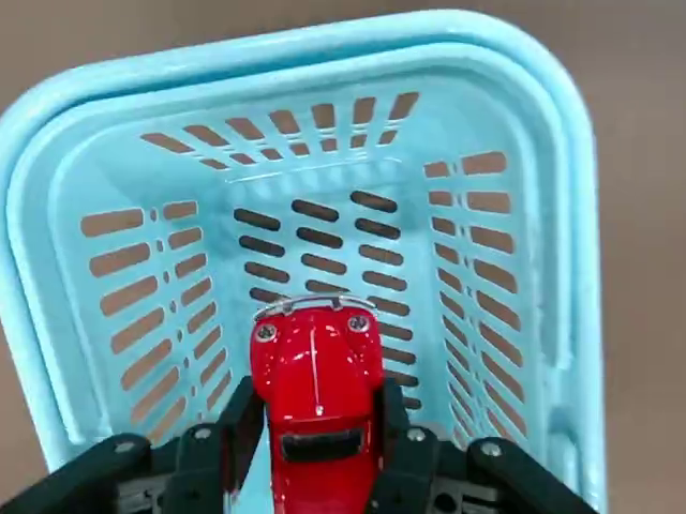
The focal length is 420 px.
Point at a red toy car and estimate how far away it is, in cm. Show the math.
Pixel: (315, 353)
Edges: (266, 404), (373, 404)
Size in the image = 373 − 266 = 107 px
Real size ≈ 3.2 cm
Distance from the camera = focal length × real size / size in the image = 420 × 3.2 / 107 = 12.6 cm
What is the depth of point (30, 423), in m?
0.36
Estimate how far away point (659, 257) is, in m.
0.34
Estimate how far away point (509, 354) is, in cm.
21.6
